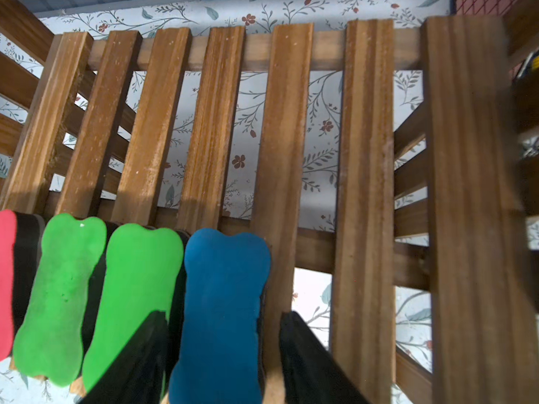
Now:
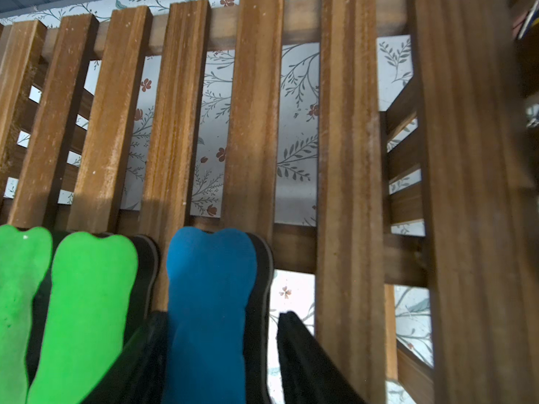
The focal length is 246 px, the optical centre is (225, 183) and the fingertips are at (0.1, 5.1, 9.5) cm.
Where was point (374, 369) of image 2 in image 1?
[382, 355]
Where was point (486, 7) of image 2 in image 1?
[489, 54]
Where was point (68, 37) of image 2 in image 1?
[115, 49]
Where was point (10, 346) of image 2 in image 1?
[67, 318]
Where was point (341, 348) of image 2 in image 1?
[354, 336]
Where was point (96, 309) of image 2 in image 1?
[146, 290]
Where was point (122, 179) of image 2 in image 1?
[160, 180]
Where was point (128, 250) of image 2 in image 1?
[175, 241]
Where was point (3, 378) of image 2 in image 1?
[61, 346]
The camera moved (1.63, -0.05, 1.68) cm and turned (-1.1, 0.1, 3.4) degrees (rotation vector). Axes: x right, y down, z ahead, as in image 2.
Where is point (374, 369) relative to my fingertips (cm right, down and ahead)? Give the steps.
In image 1: (382, 355)
Lens distortion: small
With the camera's turn undone = (382, 355) rotated by (1.1, -0.1, -3.4) degrees = (389, 338)
Disparity in y = 338 - 369 = -31 px
Pixels from centre = 338 - 183 = 155 px
Depth = (focal length * move down - pixels from centre * move ahead) / disparity = (246 * (-0.05) - 155 * 1.68) / (-31) = (-12.3 - 260.4) / (-31) = -272.7 / (-31) = 8.8 cm
Right of the camera: about 5.3 cm
Down from the camera: about 6.2 cm
From the fingertips = (right, down, depth) - fingertips = (5.3, 6.2, 8.8) - (0.1, 5.1, 9.5) = (5.2, 1.1, -0.7) cm
If I closed now, would that point be between the fingertips? no
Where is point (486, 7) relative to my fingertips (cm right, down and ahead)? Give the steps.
In image 1: (489, 54)
Lens distortion: small, but non-square pixels can throw off triangulation
Depth: about 10.4 cm
Right of the camera: about 11.1 cm
Down from the camera: about -6.9 cm
From the fingertips = (right, down, depth) - fingertips = (11.1, -6.9, 10.4) - (0.1, 5.1, 9.5) = (11.0, -12.0, 0.9) cm
If I closed now, would that point be between the fingertips? no
